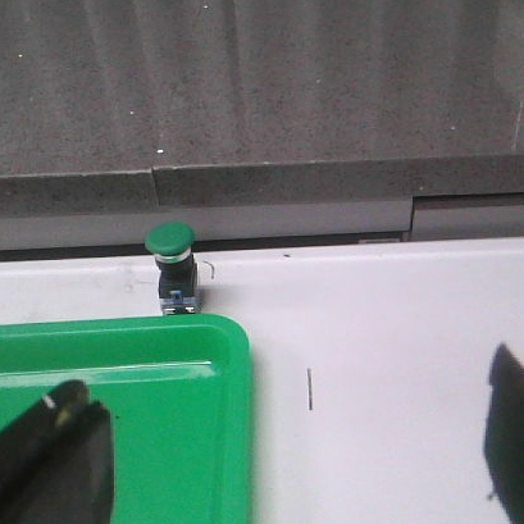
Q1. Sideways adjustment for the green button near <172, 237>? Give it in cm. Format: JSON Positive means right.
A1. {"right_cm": -9.0}

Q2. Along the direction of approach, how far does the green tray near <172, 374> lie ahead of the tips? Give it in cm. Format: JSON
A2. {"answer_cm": 31.3}

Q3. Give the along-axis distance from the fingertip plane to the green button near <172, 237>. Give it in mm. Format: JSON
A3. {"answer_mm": 361}

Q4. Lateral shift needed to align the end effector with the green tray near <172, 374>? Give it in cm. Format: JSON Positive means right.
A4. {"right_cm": -8.7}

